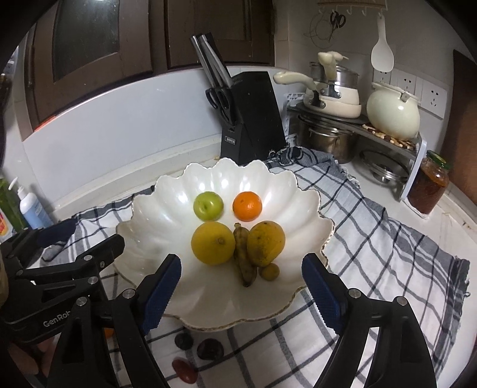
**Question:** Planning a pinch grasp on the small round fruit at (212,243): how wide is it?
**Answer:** The small round fruit at (212,243) measures 5.4 centimeters across.

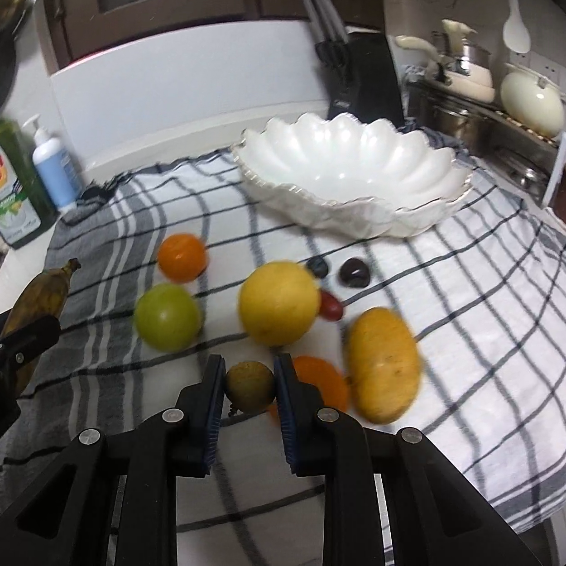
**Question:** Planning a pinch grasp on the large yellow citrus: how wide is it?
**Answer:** The large yellow citrus measures 5.2 centimeters across.

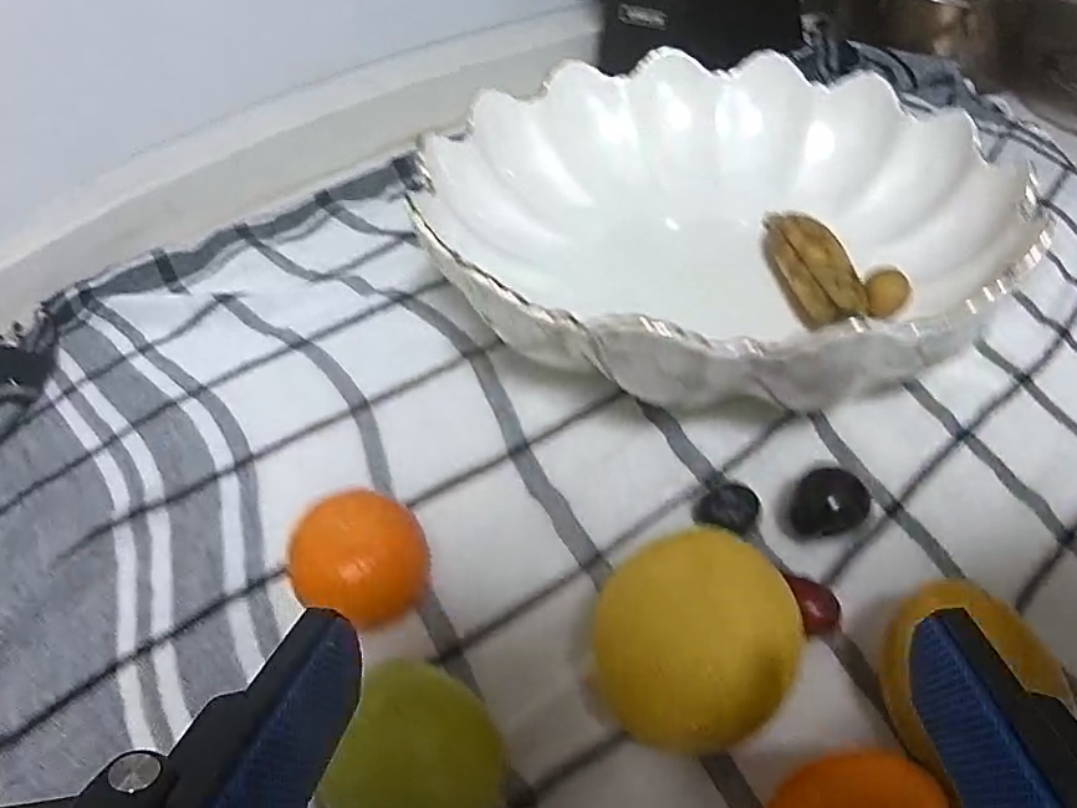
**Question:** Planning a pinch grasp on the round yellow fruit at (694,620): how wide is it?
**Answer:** The round yellow fruit at (694,620) measures 5.5 centimeters across.

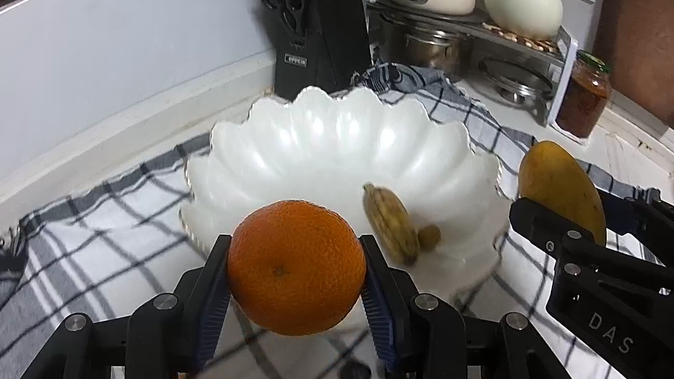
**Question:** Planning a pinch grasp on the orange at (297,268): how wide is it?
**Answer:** The orange at (297,268) measures 4.3 centimeters across.

